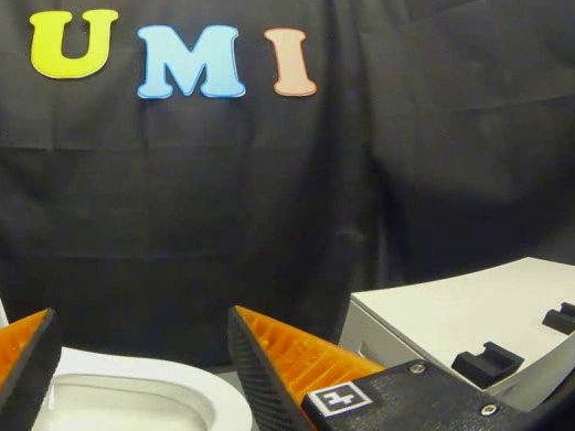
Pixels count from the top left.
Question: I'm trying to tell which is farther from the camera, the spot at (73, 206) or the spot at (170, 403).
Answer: spot at (73, 206)

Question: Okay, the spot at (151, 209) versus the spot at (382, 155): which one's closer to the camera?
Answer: spot at (151, 209)

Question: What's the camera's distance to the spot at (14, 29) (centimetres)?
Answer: 78.6

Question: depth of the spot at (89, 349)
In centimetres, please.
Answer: 107.5

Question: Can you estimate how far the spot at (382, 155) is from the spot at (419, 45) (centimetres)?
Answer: 47.4

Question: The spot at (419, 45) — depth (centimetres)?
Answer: 111.5

